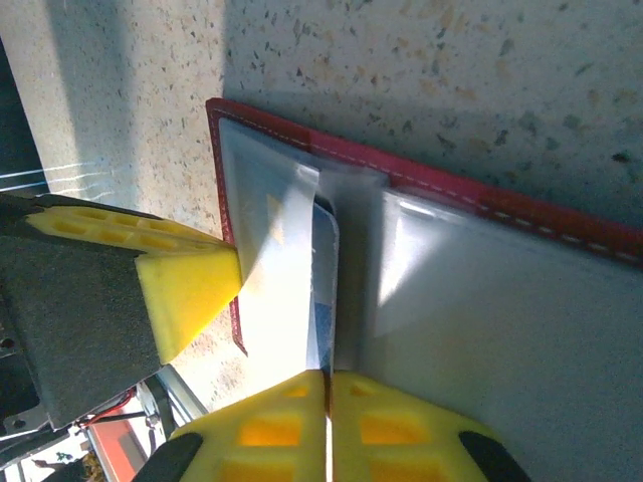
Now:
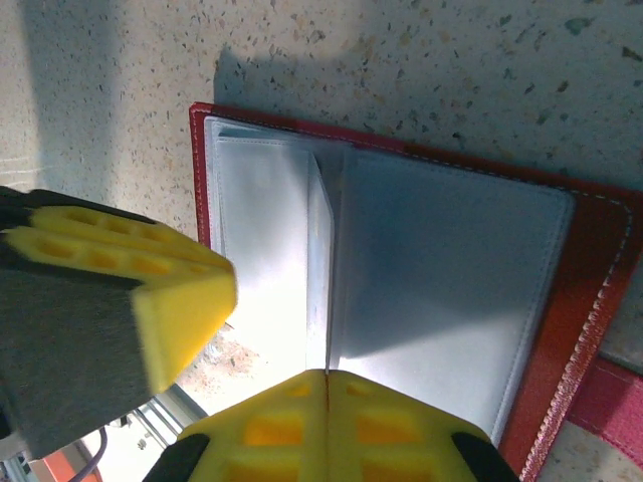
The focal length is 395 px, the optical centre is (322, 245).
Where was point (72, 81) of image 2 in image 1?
[96, 87]
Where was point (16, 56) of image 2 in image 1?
[52, 64]
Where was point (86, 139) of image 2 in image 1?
[113, 150]
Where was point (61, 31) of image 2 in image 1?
[81, 32]
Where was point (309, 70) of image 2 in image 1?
[351, 54]
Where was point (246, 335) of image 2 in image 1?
hidden
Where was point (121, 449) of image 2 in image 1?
hidden
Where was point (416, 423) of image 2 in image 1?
on the gripper
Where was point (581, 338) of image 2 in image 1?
out of view
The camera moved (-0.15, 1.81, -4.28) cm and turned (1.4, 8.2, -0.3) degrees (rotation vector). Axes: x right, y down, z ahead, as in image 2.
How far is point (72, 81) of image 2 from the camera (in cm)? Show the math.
Match in image 1: (96, 87)
Lens distortion: small
Without the rotation = (96, 87) rotated by (-1.4, -8.2, 0.3) degrees = (17, 82)
Shift in x = 17 - 72 = -55 px
Pixels from centre = 17 - 322 = -305 px
Depth = (focal length · move right - pixels from centre · move ahead) / shift = (395 · (-0.15) - (-305) · (-4.28)) / (-55) = (-59.25 - 1305.4) / (-55) = -1364.65 / (-55) = 24.8 cm
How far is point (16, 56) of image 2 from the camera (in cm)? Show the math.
Match in image 1: (52, 64)
Lens distortion: small
Without the rotation = (52, 64) rotated by (-1.4, -8.2, 0.3) degrees = (-36, 53)
Shift in x = -36 - 16 = -52 px
Pixels from centre = -36 - 322 = -358 px
Depth = (focal length · move right - pixels from centre · move ahead) / shift = (395 · (-0.15) - (-358) · (-4.28)) / (-52) = (-59.25 - 1532.24) / (-52) = -1591.49 / (-52) = 30.6 cm
